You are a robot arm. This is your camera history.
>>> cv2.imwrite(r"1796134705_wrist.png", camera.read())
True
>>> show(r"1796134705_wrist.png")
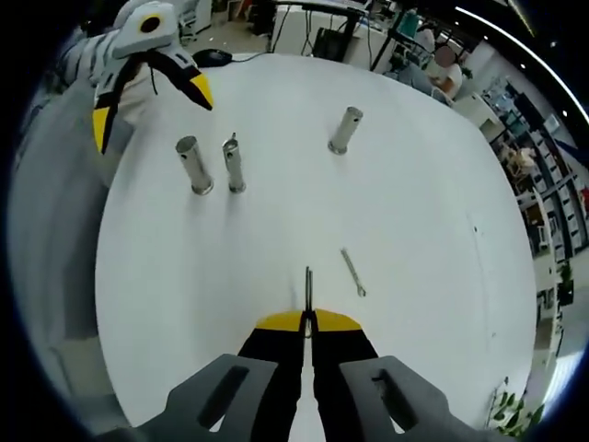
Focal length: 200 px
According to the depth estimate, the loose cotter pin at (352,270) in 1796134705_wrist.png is one hundred eighty-eight millimetres from the camera.
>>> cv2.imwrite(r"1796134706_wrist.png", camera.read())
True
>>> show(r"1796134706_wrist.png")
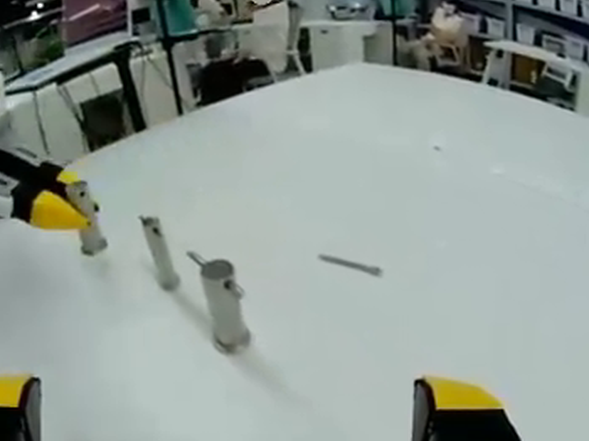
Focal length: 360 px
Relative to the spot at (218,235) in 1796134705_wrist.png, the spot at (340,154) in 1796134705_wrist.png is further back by sixty-seven millimetres.
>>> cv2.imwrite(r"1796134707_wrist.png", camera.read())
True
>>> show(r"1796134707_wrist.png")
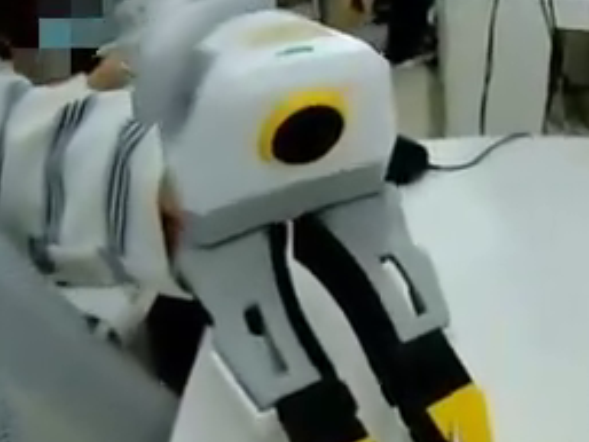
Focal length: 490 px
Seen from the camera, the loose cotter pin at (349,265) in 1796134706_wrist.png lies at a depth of two hundred ninety-one millimetres.
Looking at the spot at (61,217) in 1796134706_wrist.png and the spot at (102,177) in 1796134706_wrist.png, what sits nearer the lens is the spot at (61,217) in 1796134706_wrist.png.
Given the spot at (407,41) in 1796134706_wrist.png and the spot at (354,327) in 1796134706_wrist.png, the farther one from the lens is the spot at (407,41) in 1796134706_wrist.png.
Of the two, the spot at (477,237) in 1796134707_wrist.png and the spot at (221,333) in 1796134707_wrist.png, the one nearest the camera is the spot at (221,333) in 1796134707_wrist.png.
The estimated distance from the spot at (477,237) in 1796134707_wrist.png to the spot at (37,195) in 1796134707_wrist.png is two hundred sixty-two millimetres.
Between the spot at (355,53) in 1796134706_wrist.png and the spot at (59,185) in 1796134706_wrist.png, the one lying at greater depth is the spot at (355,53) in 1796134706_wrist.png.
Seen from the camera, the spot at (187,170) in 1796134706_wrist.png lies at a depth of four hundred fifty-nine millimetres.
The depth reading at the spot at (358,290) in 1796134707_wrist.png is one hundred seventy-two millimetres.
